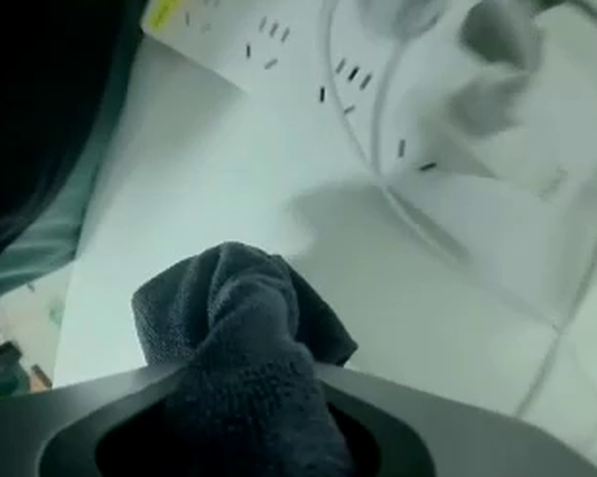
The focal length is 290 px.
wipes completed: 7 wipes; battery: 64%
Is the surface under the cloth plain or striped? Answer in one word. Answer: Plain
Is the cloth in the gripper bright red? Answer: No, it's dark grey.
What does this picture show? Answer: A gripper holds a bunched dark grey cloth over a white surface, with a white power strip and white cables near the top.
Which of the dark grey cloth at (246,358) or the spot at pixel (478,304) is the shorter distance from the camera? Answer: the dark grey cloth at (246,358)
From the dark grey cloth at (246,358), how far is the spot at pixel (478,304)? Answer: 17.4cm
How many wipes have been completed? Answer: 7 wipes
